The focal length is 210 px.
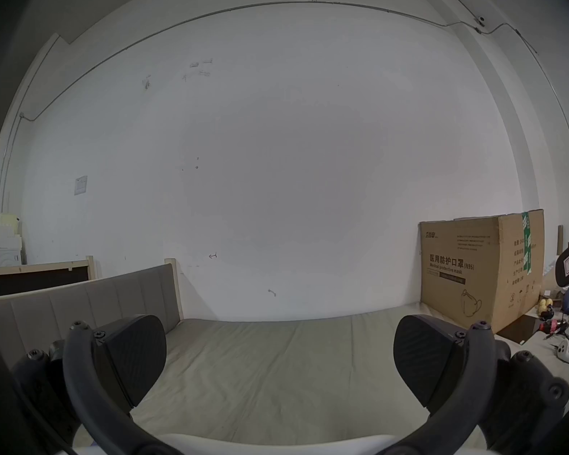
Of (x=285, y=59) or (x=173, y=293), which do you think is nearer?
(x=173, y=293)

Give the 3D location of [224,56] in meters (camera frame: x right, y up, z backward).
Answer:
(-0.468, 1.338, -1.180)

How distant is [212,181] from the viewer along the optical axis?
1.164 metres

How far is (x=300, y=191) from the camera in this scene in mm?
1142

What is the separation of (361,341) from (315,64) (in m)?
1.707

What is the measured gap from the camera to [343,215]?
1.130 metres

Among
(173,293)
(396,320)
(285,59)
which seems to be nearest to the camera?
(396,320)

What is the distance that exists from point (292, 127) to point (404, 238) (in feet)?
3.166

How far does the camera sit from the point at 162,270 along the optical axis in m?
1.000

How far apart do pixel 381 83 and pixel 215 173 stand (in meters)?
1.323

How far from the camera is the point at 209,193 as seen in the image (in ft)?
3.820

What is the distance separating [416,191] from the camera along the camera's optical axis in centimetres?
111.0

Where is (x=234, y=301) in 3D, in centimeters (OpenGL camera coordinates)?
(-29.3, -44.2, -114.7)

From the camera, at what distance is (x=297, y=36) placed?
3.791 feet

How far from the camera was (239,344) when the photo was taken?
0.845m

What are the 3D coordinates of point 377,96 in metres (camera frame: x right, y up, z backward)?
(0.650, 0.892, -1.122)

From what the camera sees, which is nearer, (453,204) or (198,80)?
(453,204)

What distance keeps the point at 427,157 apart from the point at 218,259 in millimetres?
1499

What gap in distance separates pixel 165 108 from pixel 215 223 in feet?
3.238

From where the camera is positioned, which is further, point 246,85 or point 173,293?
point 246,85

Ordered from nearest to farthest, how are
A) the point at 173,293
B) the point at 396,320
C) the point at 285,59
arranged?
the point at 396,320, the point at 173,293, the point at 285,59

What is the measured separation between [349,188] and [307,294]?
2.140 feet

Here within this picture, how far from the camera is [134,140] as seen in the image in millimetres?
1196
